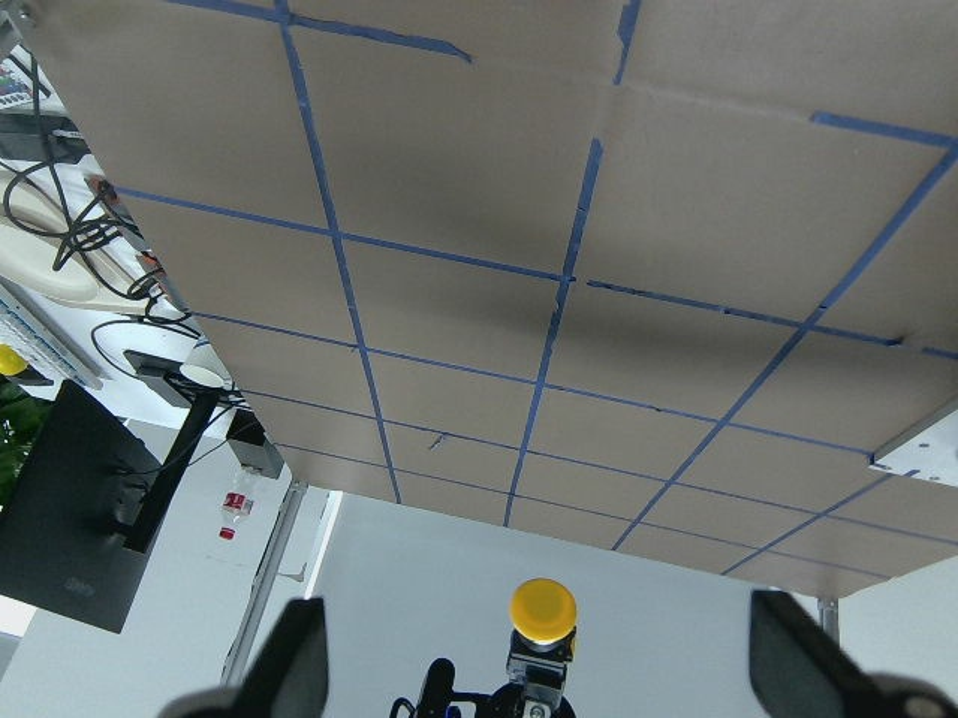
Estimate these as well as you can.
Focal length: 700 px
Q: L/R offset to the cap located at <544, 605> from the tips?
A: Right: 3.1 cm
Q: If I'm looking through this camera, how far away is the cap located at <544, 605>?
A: 49.0 cm
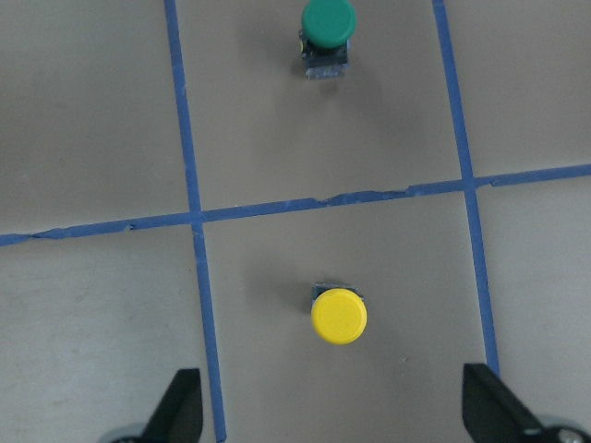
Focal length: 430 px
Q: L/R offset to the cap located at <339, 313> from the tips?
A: Right: 1.7 cm
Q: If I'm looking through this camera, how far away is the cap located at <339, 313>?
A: 29.7 cm
